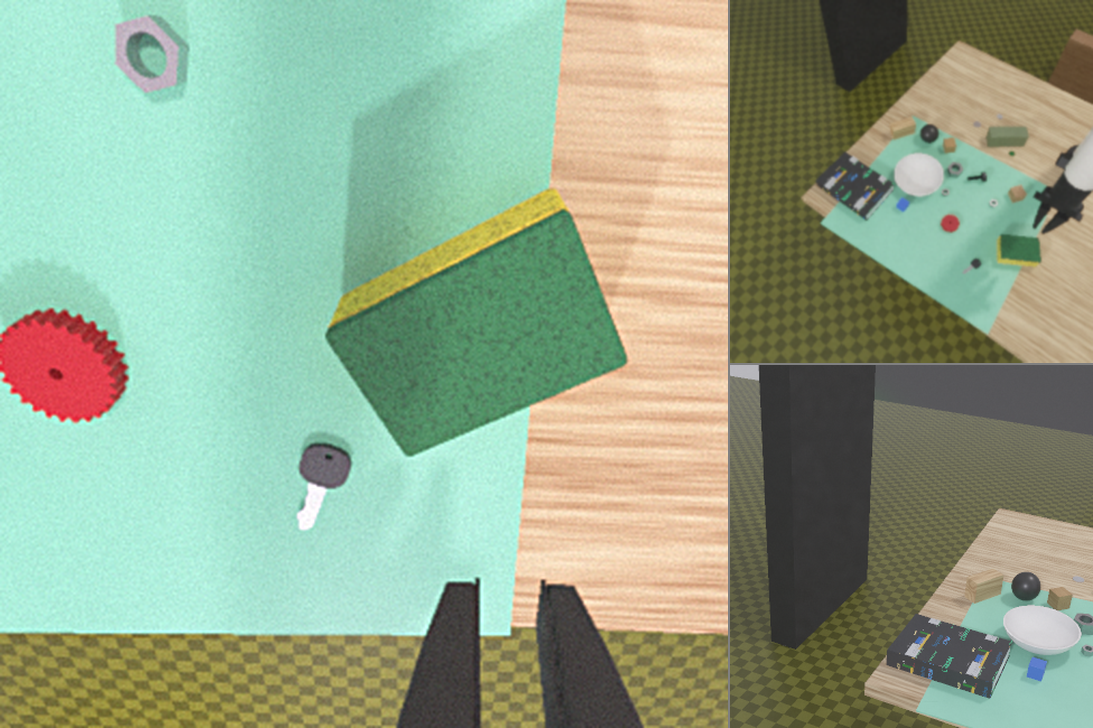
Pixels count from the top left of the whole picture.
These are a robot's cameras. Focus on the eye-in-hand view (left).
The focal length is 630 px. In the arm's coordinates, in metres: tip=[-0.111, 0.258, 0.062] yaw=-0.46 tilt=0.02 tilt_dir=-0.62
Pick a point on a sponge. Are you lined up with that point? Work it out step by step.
Sponge: at (479, 326)
Where the gripper would land: (486, 349)
Error right in the image ≈ -0.003 m
Error up in the image ≈ 0.009 m
Image right, in the arm's axes = (cos(yaw), sin(yaw)) = (cos(-0.46), sin(-0.46)) = (0.896, -0.444)
Image up, in the arm's axes = (-sin(yaw), cos(yaw)) = (0.444, 0.896)
Move = error right · image right + error up · image up = -0.003 · (0.896, -0.444) + 0.009 · (0.444, 0.896) = (0.001, 0.009) m
New position = tip + move = (-0.111, 0.258) + (0.001, 0.009) = (-0.110, 0.267) m
Length of the move = √(0.001² + 0.009²) = 0.009 m
Lined up (within 0.02 m)? 0.009 < 0.02, so yes
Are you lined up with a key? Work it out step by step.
Key: at (321, 477)
Where the gripper would land: (486, 349)
Error right in the image ≈ -0.075 m
Error up in the image ≈ -0.086 m
Image right, in the arm's axes = (cos(yaw), sin(yaw)) = (cos(-0.46), sin(-0.46)) = (0.896, -0.444)
Image up, in the arm's axes = (-sin(yaw), cos(yaw)) = (0.444, 0.896)
Move = error right · image right + error up · image up = -0.075 · (0.896, -0.444) + (-0.086) · (0.444, 0.896) = (-0.105, -0.044) m
New position = tip + move = (-0.111, 0.258) + (-0.105, -0.044) = (-0.216, 0.214) m
Length of the move = √((-0.105)² + (-0.044)²) = 0.114 m
Lined up (within 0.02 m)? 0.114 ≥ 0.02, so no
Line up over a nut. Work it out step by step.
Nut: at (134, 63)
Where the gripper would land: (486, 349)
Error right in the image ≈ -0.118 m
Error up in the image ≈ 0.085 m
Image right, in the arm's axes = (cos(yaw), sin(yaw)) = (cos(-0.46), sin(-0.46)) = (0.896, -0.444)
Image up, in the arm's axes = (-sin(yaw), cos(yaw)) = (0.444, 0.896)
Move = error right · image right + error up · image up = -0.118 · (0.896, -0.444) + 0.085 · (0.444, 0.896) = (-0.068, 0.129) m
New position = tip + move = (-0.111, 0.258) + (-0.068, 0.129) = (-0.179, 0.387) m
Length of the move = √((-0.068)² + 0.129²) = 0.146 m
Lined up to begin with (within 0.02 m)? 0.146 ≥ 0.02, so no
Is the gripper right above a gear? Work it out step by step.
Gear: at (61, 365)
Where the gripper would land: (486, 349)
Error right in the image ≈ -0.175 m
Error up in the image ≈ -0.022 m
Image right, in the arm's axes = (cos(yaw), sin(yaw)) = (cos(-0.46), sin(-0.46)) = (0.896, -0.444)
Image up, in the arm's axes = (-sin(yaw), cos(yaw)) = (0.444, 0.896)
Move = error right · image right + error up · image up = -0.175 · (0.896, -0.444) + (-0.022) · (0.444, 0.896) = (-0.167, 0.058) m
New position = tip + move = (-0.111, 0.258) + (-0.167, 0.058) = (-0.278, 0.316) m
Length of the move = √((-0.167)² + 0.058²) = 0.177 m
Lined up (within 0.02 m)? 0.177 ≥ 0.02, so no
